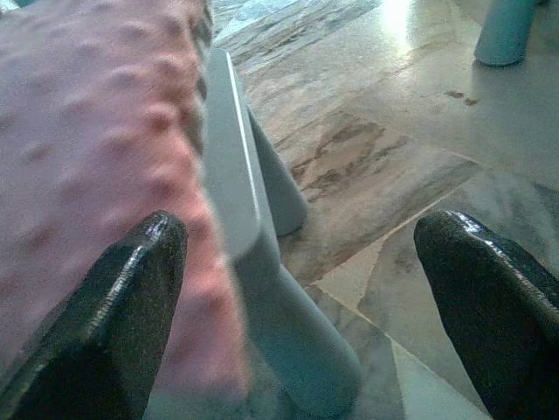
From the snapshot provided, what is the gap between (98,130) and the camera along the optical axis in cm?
13.1

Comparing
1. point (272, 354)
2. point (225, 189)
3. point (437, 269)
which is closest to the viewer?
point (437, 269)

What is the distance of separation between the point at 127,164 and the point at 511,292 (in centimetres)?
11.7

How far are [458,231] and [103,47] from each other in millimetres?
166

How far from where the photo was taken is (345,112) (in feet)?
2.486

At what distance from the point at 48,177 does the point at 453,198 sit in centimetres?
55.2

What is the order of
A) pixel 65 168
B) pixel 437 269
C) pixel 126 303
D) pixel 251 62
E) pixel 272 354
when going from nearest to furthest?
pixel 126 303 < pixel 437 269 < pixel 65 168 < pixel 272 354 < pixel 251 62

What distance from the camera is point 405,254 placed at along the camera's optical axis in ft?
1.677

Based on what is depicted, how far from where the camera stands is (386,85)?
2.545 ft

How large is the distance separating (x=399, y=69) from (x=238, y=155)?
0.681 m

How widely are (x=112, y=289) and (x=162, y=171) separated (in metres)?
0.068

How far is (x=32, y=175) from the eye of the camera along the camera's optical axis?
12.5 centimetres

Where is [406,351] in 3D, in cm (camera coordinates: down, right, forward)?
(17.2, 15.2, 42.0)

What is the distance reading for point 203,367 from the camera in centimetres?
9.7

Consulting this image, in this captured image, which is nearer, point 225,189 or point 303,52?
point 225,189

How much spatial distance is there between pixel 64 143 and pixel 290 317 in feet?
0.636

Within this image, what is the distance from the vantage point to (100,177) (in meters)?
0.121

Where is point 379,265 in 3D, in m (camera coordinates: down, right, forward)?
(0.085, 0.145, 0.510)

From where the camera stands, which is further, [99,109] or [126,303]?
[99,109]

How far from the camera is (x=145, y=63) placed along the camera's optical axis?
152mm

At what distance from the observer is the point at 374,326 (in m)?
0.450

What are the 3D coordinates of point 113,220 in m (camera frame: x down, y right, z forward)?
(0.005, -0.055, 0.115)
